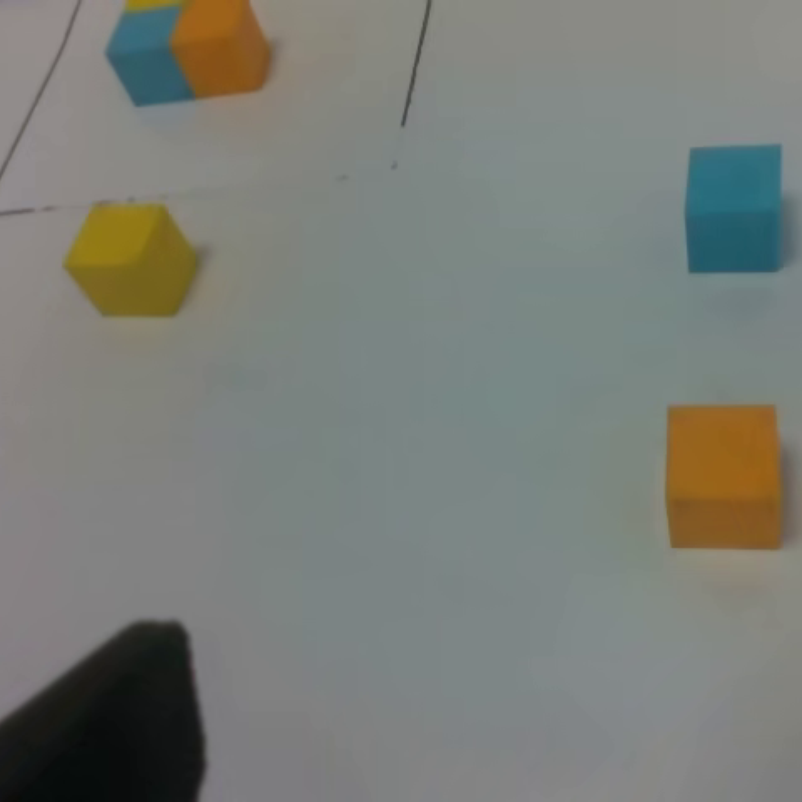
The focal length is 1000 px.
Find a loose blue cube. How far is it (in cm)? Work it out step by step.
Location: (736, 208)
Edges: (733, 146), (733, 271)
Apparent size = 271 - 146 = 125 px
Real size ~ 5.6 cm
Depth = focal length * real size / apparent size = 1000 * 5.6 / 125 = 44.8 cm
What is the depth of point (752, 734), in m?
0.341
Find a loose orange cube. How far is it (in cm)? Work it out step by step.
Location: (725, 477)
Edges: (723, 406), (723, 548)
Apparent size = 548 - 406 = 142 px
Real size ~ 5.3 cm
Depth = focal length * real size / apparent size = 1000 * 5.3 / 142 = 37.3 cm
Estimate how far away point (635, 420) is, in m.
0.425
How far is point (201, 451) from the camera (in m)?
0.454
